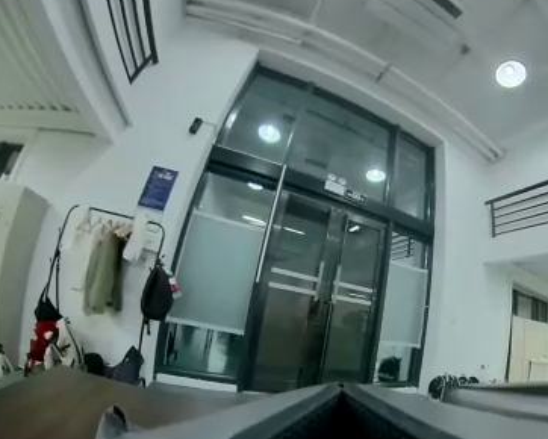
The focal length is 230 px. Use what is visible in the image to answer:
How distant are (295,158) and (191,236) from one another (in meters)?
1.631

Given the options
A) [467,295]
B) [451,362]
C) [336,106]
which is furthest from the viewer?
[336,106]

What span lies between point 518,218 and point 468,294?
164.6cm

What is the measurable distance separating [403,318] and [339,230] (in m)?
1.550

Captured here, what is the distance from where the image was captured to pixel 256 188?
2865mm

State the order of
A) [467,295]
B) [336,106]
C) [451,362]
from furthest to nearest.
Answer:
[336,106], [467,295], [451,362]

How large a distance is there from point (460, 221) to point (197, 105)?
4052 millimetres

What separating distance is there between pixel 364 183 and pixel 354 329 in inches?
81.02

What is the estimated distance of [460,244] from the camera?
2.771m

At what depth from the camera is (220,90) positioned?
2829mm

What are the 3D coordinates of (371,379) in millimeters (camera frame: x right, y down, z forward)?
(1143, 1978, 2205)

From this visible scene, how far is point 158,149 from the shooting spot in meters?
2.470

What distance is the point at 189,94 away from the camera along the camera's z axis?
2.739 metres

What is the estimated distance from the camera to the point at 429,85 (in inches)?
127.55

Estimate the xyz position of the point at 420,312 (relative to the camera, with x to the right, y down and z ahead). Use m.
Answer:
(2.083, 1.305, 2.655)

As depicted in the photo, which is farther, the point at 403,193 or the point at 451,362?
the point at 403,193

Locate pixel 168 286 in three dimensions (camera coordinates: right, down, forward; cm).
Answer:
(-88.0, 51.4, 182.8)

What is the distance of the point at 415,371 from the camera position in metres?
2.351

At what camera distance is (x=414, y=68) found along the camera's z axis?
3.181m

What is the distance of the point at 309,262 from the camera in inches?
104.35

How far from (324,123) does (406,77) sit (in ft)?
4.891

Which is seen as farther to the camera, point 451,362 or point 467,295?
point 467,295

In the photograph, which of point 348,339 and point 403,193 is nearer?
point 348,339
